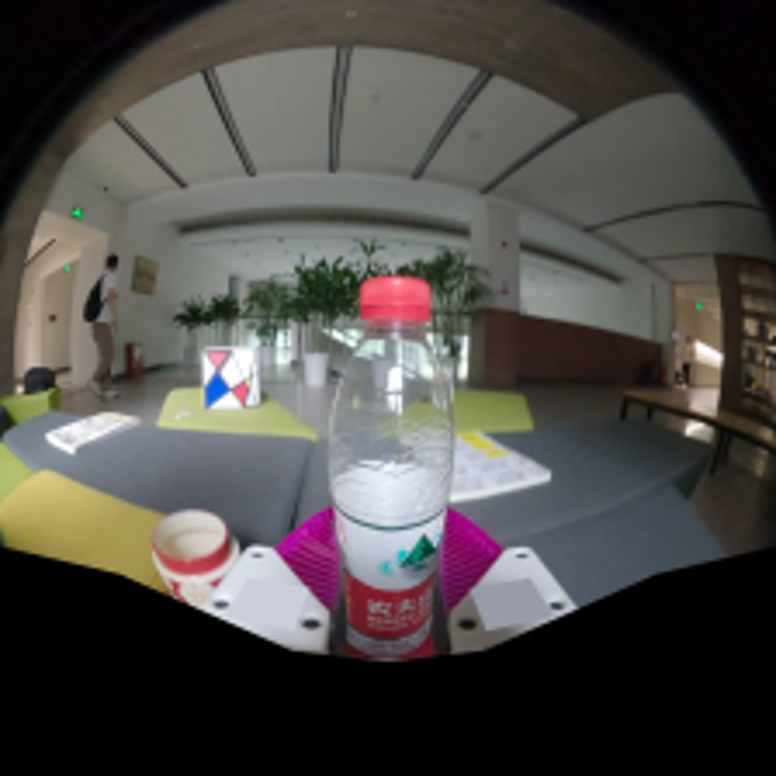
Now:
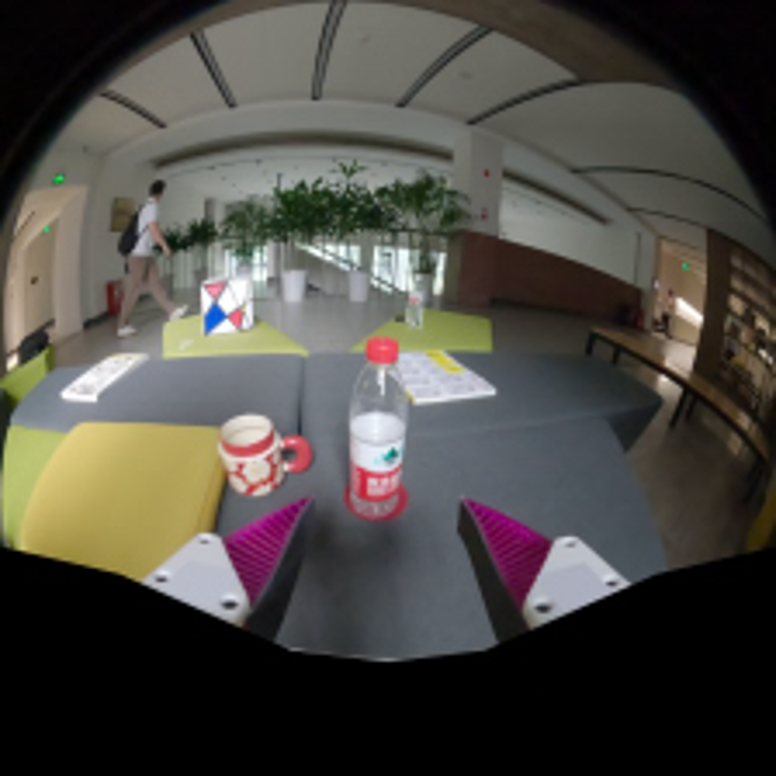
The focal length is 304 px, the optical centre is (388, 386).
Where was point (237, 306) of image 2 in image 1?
[242, 379]
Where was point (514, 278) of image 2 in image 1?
[539, 354]
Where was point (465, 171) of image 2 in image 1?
[483, 244]
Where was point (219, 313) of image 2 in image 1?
[222, 385]
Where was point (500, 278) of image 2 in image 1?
[525, 355]
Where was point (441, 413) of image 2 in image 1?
[488, 512]
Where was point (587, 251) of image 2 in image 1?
[606, 315]
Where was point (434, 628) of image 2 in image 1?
out of view
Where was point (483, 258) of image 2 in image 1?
[506, 335]
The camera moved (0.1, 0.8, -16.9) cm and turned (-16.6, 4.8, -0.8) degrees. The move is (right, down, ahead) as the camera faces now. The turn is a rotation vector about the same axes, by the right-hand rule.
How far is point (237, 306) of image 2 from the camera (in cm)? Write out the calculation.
Same point in image 1: (242, 379)
Lens distortion: too large to triangulate
Depth by eye ≈ 105.6 cm
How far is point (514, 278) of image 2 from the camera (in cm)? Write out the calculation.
Same point in image 1: (539, 354)
Lens distortion: too large to triangulate
Depth by eye ≈ 478.3 cm
